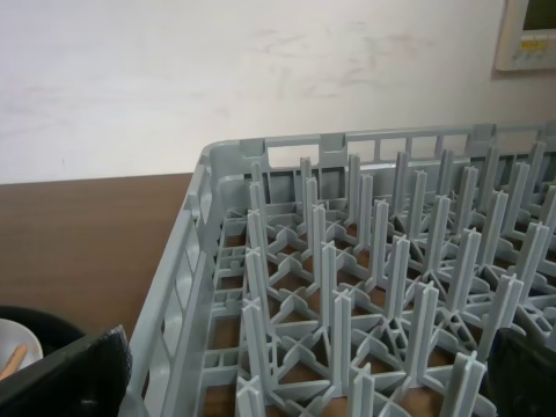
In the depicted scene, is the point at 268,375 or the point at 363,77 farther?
the point at 363,77

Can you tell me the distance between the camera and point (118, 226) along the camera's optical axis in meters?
0.500

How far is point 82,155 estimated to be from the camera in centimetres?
62.3

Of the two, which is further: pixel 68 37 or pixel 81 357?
pixel 68 37

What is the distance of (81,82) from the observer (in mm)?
568

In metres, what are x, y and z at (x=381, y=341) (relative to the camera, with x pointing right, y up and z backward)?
(0.082, -0.104, -0.290)

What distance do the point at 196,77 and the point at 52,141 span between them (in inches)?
9.94

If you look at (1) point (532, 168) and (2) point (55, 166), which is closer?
(1) point (532, 168)

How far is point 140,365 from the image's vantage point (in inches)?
7.17

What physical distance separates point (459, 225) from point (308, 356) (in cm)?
22.8

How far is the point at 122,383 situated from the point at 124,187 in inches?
21.73

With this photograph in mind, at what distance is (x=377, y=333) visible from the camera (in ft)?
0.947

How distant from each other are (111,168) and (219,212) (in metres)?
0.294

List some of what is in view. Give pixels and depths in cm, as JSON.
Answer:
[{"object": "grey pegged rack", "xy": [404, 302], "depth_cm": 31.6}]

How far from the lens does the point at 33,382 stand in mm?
68

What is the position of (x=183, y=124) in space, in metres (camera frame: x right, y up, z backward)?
(-0.145, 0.131, -0.598)

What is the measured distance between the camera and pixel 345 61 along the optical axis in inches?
21.71

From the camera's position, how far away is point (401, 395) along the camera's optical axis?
245 mm
